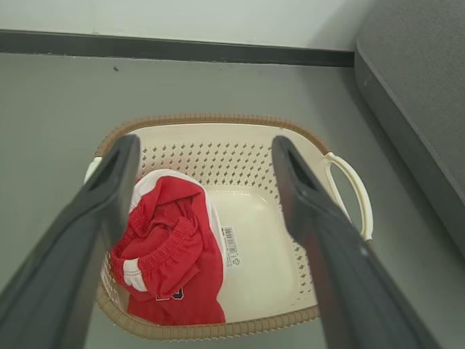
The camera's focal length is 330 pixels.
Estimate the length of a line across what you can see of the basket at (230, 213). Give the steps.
Physical size ≈ 24.6 cm
Opposite edges: (223, 115), (240, 334)
Apparent size = √((240 − 223)² + (334 − 115)²) = 220 px
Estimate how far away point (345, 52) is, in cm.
76.8
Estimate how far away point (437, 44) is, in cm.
50.6
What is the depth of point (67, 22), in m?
0.603
